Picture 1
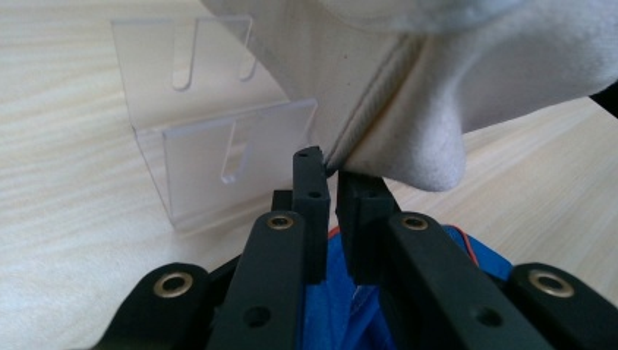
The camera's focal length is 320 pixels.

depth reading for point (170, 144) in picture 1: 0.108 m.
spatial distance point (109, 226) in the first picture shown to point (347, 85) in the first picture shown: 0.129 m.
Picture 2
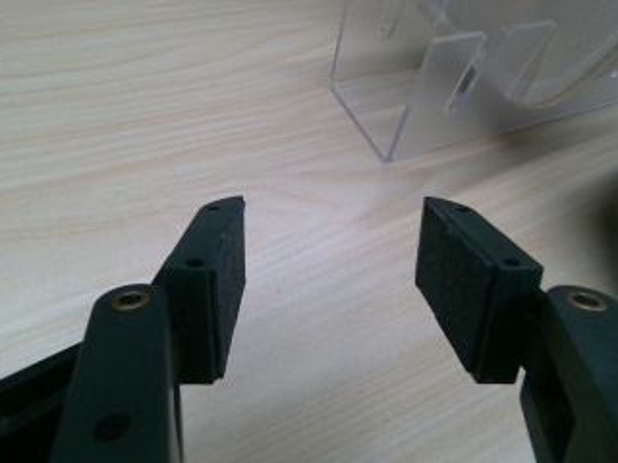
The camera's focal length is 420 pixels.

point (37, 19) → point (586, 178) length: 0.329 m.
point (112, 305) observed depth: 0.070 m.
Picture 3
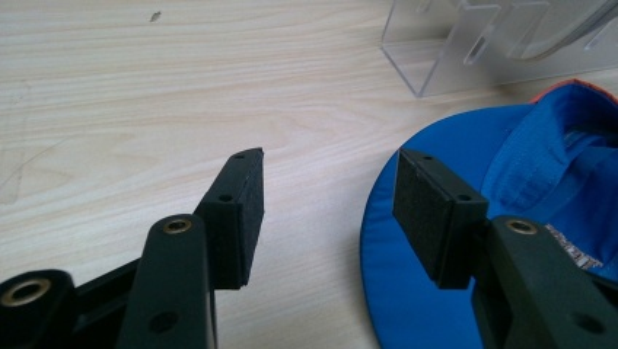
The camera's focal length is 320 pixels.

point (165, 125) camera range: 0.190 m.
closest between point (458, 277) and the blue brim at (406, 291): Point (458, 277).
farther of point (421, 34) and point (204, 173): Point (421, 34).
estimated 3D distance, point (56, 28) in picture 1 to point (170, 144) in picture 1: 0.183 m.
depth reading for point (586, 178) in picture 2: 0.229 m.
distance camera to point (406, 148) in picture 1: 0.090 m.
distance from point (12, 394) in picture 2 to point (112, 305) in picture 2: 0.019 m.
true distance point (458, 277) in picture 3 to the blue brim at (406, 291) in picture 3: 0.071 m.
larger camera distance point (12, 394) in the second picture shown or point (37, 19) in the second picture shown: Point (37, 19) in the second picture shown.
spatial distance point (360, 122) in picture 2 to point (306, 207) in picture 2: 0.067 m.
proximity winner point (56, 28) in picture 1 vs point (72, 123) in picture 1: Point (72, 123) in picture 1.
